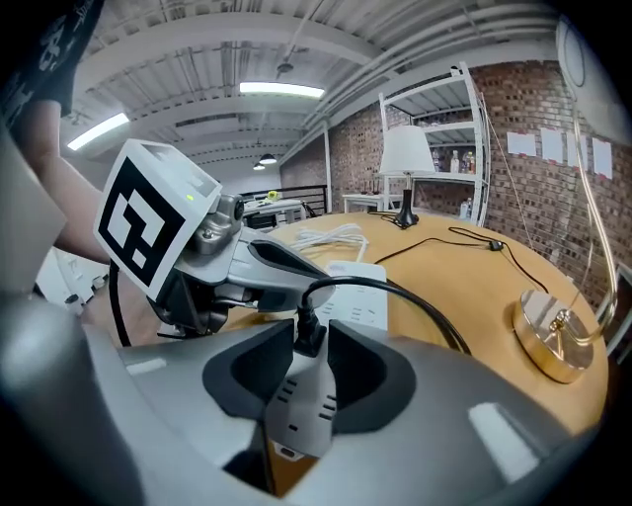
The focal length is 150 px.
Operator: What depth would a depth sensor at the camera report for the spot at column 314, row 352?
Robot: about 0.096 m
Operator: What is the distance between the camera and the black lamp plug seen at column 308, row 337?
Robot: about 0.096 m
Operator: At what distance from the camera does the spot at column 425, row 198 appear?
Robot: about 1.532 m
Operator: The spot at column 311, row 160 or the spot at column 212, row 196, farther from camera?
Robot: the spot at column 311, row 160
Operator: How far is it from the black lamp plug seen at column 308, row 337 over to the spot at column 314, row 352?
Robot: about 0.014 m
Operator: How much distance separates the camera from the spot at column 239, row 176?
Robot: about 4.229 m
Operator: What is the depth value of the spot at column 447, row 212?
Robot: about 1.316 m
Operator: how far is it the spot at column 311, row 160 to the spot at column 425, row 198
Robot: about 3.029 m
